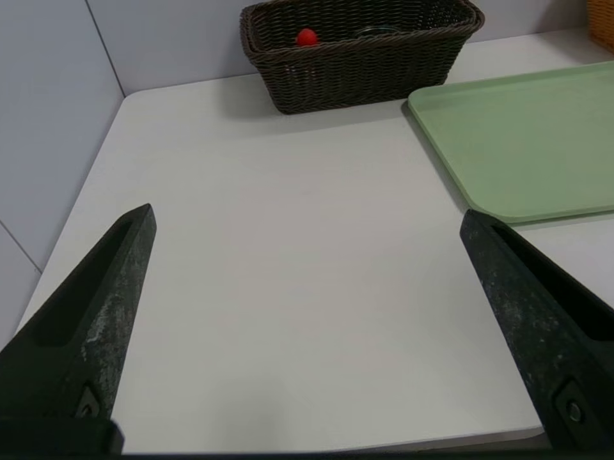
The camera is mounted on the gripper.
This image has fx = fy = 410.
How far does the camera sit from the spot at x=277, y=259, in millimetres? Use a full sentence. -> The spot at x=277, y=259 sits 378mm from the camera.
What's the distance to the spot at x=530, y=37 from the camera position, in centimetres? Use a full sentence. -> From where the picture was taken, the spot at x=530, y=37 is about 68cm away.
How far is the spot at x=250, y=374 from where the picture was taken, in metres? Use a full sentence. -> In this image, the depth of the spot at x=250, y=374 is roughly 0.30m.
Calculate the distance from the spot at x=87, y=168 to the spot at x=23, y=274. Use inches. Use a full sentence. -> Between the spot at x=87, y=168 and the spot at x=23, y=274, the distance is 8in.
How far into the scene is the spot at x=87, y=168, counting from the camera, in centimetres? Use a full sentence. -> The distance between the lens and the spot at x=87, y=168 is 53cm.
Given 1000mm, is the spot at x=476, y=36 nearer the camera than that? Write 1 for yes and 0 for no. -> 1
